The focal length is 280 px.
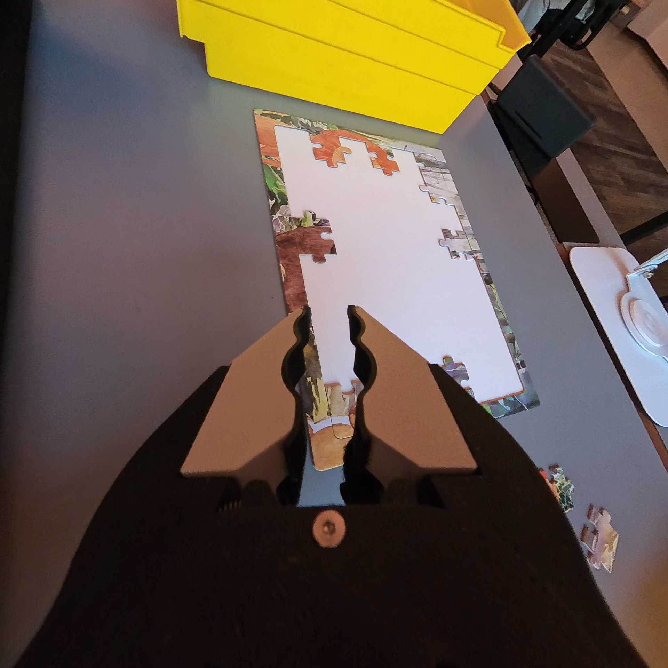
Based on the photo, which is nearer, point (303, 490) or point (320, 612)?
point (320, 612)

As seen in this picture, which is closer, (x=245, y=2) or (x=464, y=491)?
(x=464, y=491)

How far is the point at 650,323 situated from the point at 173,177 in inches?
21.26

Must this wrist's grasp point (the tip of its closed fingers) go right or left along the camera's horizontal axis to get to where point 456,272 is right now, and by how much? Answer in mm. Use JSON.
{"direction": "right", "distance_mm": 121}

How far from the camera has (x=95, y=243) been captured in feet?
0.552

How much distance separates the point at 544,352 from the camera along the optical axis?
28.0cm

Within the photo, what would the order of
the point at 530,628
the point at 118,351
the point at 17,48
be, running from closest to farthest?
the point at 530,628 → the point at 118,351 → the point at 17,48

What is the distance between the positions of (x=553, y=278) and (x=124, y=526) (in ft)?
1.366

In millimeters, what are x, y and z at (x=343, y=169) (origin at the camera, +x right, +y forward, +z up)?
(9, 265, 155)

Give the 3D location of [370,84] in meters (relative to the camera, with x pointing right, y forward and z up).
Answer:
(0.035, 0.270, 0.241)

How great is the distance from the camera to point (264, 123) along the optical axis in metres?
0.248

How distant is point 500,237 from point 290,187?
0.241 meters

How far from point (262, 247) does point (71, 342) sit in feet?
0.412

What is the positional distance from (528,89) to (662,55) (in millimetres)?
7162

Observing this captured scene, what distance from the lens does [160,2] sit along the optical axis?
25.1cm

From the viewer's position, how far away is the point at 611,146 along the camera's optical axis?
107.26 inches

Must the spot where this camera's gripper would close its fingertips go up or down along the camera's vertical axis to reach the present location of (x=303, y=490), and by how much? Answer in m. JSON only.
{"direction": "down", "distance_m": 0.105}

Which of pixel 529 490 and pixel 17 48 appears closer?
pixel 529 490

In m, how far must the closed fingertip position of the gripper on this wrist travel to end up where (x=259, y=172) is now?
0.154

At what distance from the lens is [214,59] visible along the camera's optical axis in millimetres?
230

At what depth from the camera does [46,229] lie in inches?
6.36

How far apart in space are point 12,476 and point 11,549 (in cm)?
2.9

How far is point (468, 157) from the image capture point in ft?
1.148

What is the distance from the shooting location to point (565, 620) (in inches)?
1.59

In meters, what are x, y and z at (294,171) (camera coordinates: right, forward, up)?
(-0.034, 0.243, 0.141)

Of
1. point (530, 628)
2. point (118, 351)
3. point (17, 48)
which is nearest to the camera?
point (530, 628)

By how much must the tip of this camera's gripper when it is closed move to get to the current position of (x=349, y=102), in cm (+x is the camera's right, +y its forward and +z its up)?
(1.8, 13.2, 22.2)
